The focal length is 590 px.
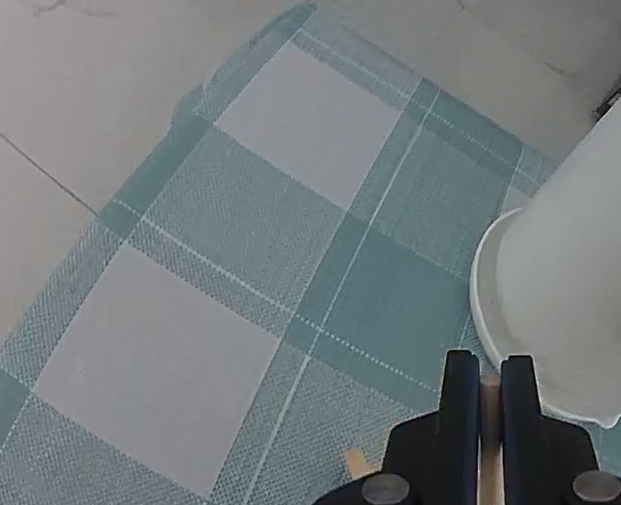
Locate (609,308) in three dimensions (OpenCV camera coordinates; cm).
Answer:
(10.0, 2.0, 18.1)

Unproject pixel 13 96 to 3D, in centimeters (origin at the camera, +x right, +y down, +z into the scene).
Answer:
(-40.8, -19.2, 70.3)

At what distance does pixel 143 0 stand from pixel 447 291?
2.504ft

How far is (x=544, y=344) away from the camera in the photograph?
0.219 meters

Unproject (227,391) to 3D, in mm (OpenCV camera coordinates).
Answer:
(-33, 51, 217)

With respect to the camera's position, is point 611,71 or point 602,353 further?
point 611,71

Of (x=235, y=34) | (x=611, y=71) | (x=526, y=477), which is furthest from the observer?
(x=611, y=71)

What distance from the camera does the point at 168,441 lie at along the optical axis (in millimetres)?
202

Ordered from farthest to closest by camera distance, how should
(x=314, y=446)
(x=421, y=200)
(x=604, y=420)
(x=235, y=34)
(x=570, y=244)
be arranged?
(x=235, y=34) → (x=421, y=200) → (x=604, y=420) → (x=314, y=446) → (x=570, y=244)

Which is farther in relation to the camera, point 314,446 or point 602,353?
point 314,446

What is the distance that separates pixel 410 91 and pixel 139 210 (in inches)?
6.42

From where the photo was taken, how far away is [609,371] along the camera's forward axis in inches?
7.96

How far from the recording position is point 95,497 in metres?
0.185

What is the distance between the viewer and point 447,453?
0.268 feet

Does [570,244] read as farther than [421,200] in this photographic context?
No

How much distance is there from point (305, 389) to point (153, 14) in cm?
76.1

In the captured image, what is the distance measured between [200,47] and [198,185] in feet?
2.106

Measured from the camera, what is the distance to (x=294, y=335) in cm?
23.4

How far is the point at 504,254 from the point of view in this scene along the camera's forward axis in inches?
9.55

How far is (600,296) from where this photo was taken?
183mm

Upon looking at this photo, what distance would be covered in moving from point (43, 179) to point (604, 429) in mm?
654

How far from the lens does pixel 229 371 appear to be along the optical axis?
0.221m

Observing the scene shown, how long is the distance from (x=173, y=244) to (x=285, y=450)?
3.55 inches
